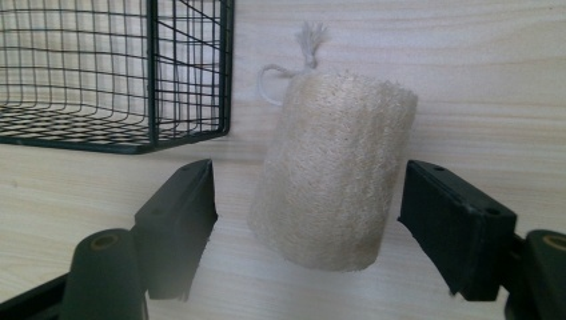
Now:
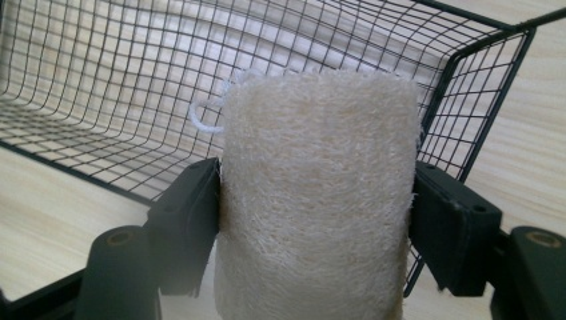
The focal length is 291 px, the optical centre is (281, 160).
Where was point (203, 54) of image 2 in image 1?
out of view
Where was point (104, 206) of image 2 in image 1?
out of view
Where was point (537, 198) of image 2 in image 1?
[387, 12]
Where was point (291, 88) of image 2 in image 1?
moved
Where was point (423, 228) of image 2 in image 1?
on the gripper
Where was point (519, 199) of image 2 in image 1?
[368, 22]
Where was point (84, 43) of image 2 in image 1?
out of view
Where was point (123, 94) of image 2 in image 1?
out of view
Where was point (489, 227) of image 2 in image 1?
on the gripper
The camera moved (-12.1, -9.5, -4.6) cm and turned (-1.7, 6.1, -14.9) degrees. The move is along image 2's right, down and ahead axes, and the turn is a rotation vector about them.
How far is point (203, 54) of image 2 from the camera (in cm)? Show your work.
Same point in image 1: out of view, so can't triangulate
Depth by eye ≈ 22.5 cm
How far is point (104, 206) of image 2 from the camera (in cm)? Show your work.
Same point in image 1: out of view, so can't triangulate
Depth by eye ≈ 26.0 cm
